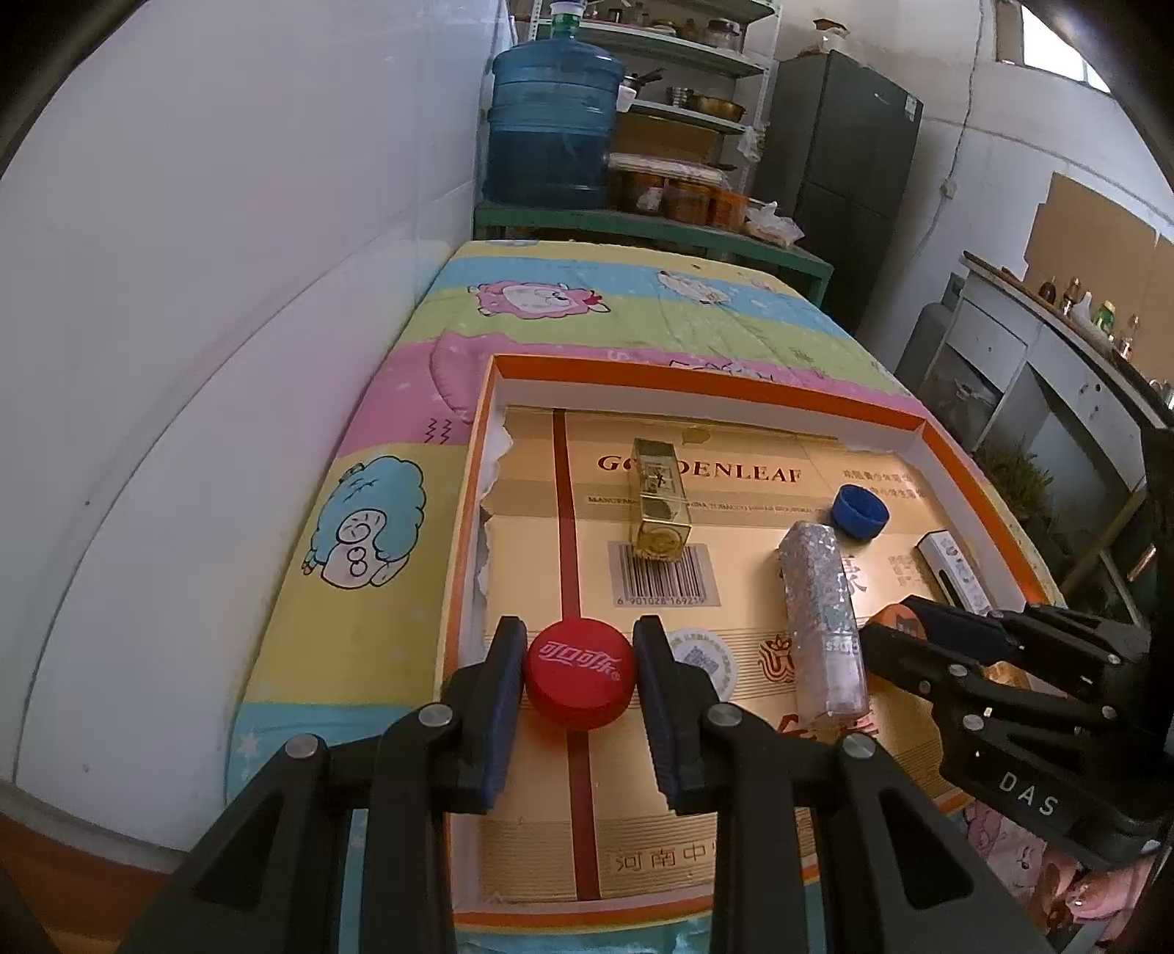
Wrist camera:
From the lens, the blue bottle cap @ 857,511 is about 19.6 centimetres away.
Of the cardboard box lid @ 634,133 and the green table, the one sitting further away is the green table.
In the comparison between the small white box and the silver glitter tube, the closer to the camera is the silver glitter tube.
